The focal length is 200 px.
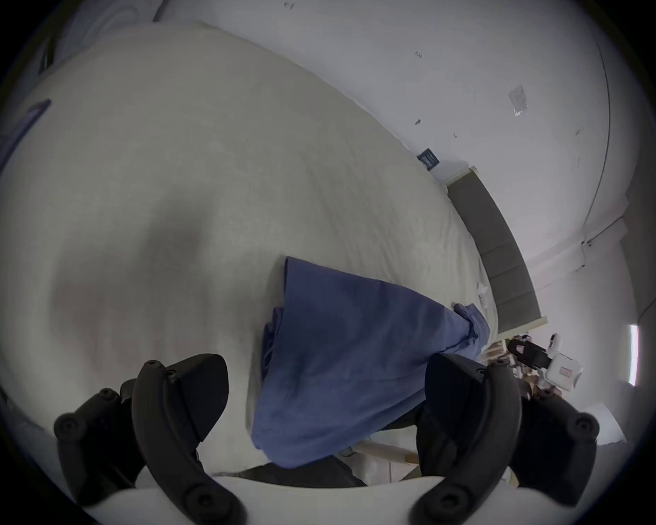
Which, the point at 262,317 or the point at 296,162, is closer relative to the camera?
the point at 262,317

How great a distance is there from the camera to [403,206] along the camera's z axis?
0.377 meters

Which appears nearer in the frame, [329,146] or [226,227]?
[226,227]

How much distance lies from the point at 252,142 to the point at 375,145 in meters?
0.341

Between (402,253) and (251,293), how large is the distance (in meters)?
0.237

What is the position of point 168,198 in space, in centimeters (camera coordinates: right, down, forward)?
(-11.9, -4.8, 11.2)

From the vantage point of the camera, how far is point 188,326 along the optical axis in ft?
0.343

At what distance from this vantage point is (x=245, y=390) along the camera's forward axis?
0.120 m

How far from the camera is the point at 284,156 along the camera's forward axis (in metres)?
0.201

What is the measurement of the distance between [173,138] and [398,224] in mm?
335

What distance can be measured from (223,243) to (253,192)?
5.7 centimetres

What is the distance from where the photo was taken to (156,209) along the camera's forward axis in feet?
0.343

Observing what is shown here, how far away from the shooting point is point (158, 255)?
101mm

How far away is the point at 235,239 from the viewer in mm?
141

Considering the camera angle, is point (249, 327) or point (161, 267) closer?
point (161, 267)

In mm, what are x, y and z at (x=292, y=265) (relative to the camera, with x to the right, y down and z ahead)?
(-30, 2, 164)

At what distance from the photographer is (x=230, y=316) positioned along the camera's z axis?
0.412 ft

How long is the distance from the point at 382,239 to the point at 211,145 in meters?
0.239

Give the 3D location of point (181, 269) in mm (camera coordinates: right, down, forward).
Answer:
(-98, 5, 110)

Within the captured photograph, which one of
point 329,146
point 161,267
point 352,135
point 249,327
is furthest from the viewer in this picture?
point 352,135

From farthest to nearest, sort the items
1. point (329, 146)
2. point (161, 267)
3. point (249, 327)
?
1. point (329, 146)
2. point (249, 327)
3. point (161, 267)

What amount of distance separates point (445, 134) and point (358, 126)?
87.5 centimetres

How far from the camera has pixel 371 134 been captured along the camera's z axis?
1.430 ft
